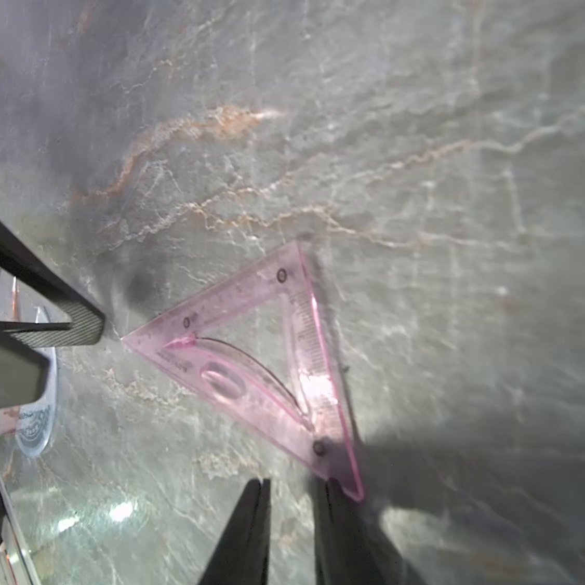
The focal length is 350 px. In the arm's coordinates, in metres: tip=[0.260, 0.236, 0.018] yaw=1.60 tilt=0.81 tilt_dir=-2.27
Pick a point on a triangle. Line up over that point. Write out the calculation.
Triangle: pixel (309, 335)
Spot straight below the gripper: (314, 487)
Error right in the picture ≈ -0.002 m
Error up in the picture ≈ 0.042 m
Picture right, in the arm's axes = (cos(yaw), sin(yaw)) = (cos(1.60), sin(1.60)) = (-0.029, 1.000)
Picture up, in the arm's axes = (-sin(yaw), cos(yaw)) = (-1.000, -0.029)
Move = error right × picture right + error up × picture up = -0.002 × (-0.029, 1.000) + 0.042 × (-1.000, -0.029) = (-0.042, -0.003) m
New position = tip + move = (0.260, 0.236) + (-0.042, -0.003) = (0.218, 0.233) m
Distance to move = √((-0.042)² + (-0.003)²) = 0.042 m
Lined up before moving (within 0.02 m)? 0.042 ≥ 0.02, so no
